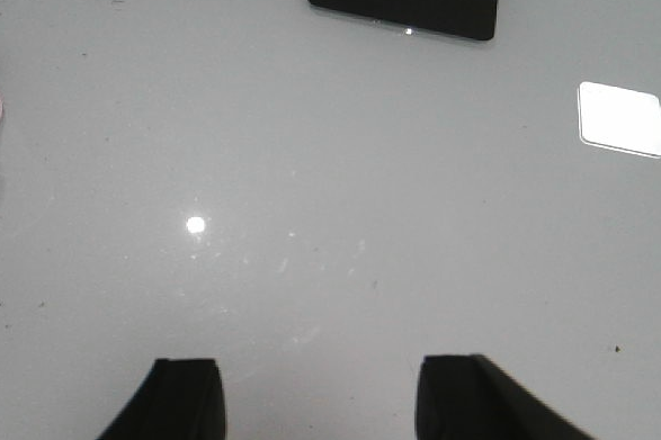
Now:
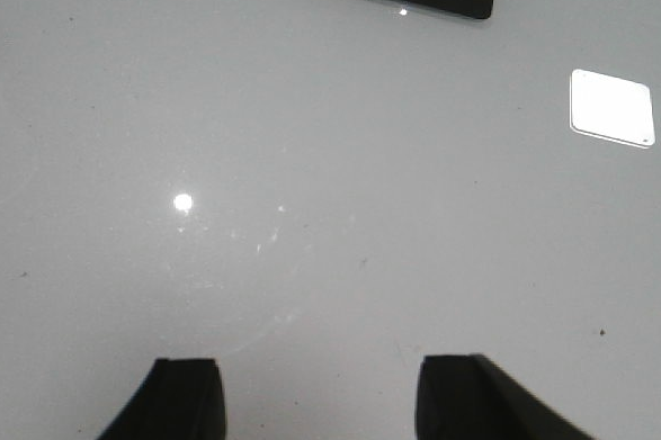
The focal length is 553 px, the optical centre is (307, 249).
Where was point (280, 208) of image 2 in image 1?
[291, 232]
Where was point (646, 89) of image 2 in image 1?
[656, 99]
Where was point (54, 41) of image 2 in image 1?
[68, 76]
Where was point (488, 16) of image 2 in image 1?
[491, 37]
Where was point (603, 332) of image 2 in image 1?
[617, 349]
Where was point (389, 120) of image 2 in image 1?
[396, 141]
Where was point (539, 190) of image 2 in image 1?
[551, 205]
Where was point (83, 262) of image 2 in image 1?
[99, 291]
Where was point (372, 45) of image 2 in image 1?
[377, 67]
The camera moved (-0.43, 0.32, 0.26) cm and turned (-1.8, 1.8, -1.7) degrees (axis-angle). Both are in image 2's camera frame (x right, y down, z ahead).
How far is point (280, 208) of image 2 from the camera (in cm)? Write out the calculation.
Same point in image 1: (291, 232)
Lens distortion: small
With the camera's turn undone = (291, 232) rotated by (1.8, -1.8, 1.7) degrees = (274, 214)
Disparity in x = 274 - 280 = -6 px, too small to triangulate
Estimated depth ≈ 36.2 cm
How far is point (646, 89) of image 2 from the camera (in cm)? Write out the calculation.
Same point in image 1: (656, 99)
Lens distortion: small
With the camera's turn undone = (656, 99) rotated by (1.8, -1.8, 1.7) degrees = (640, 93)
Disparity in x = 640 - 646 = -6 px, too small to triangulate
Estimated depth ≈ 45.2 cm
